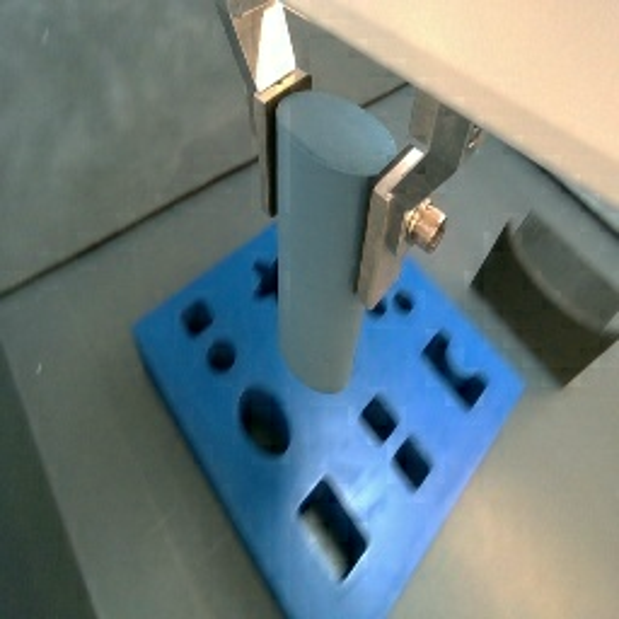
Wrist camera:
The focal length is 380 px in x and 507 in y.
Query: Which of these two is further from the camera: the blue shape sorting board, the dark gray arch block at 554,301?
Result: The dark gray arch block is farther.
